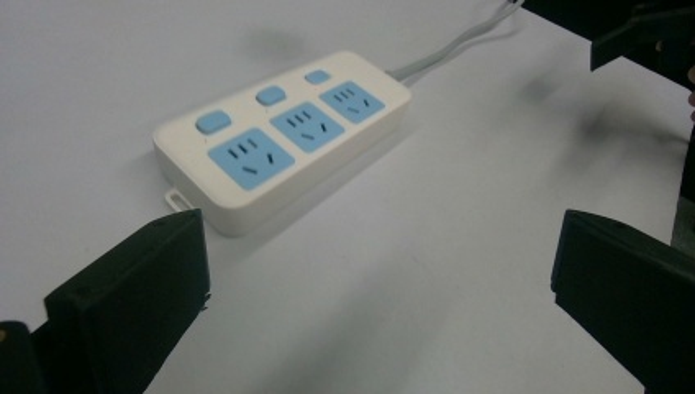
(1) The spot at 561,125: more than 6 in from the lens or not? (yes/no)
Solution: yes
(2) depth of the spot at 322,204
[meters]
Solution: Its depth is about 0.218 m.
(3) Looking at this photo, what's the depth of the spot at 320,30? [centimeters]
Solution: The depth is 34.7 cm.
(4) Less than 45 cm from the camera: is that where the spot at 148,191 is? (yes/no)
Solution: yes
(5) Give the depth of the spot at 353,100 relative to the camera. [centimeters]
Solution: Approximately 23.9 cm.
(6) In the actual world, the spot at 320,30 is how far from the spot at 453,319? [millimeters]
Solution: roughly 289 mm
